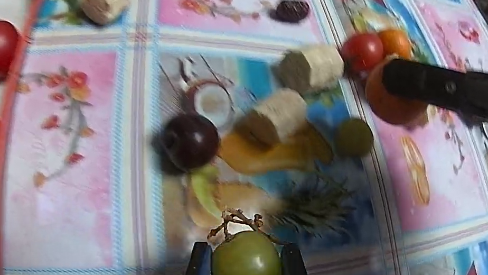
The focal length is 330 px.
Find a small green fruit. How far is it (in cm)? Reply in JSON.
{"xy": [354, 137], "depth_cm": 18.1}
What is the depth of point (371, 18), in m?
0.265
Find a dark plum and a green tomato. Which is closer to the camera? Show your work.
Dark plum: at (190, 139), depth ≈ 14.3 cm
Green tomato: at (247, 273), depth ≈ 10.8 cm
Depths: 10.8 < 14.3
Closer to the camera: green tomato
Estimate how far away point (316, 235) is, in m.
0.170
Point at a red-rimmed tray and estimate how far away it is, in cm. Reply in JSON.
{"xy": [13, 63], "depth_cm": 11.9}
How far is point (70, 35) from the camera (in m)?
0.165
